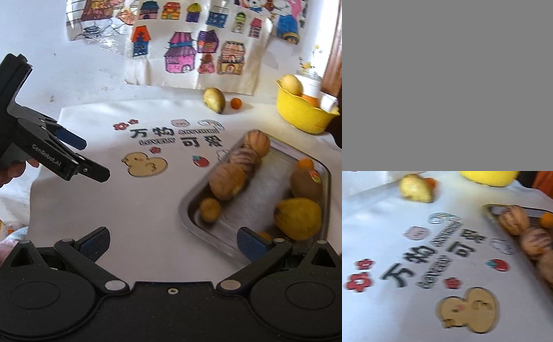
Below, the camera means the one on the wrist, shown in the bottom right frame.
**Question:** Tell me the distance between the camera and pixel 399,264.
(A) 9.8 inches
(B) 5.2 inches
**Answer:** A

**Question:** Camera-to-pixel 344,327 range?
(A) 14.0 inches
(B) 29.2 inches
(C) 6.7 inches
**Answer:** C

**Question:** 10 inches: is the loose pear at 416,187 farther than that from the camera?
(A) Yes
(B) No
**Answer:** A

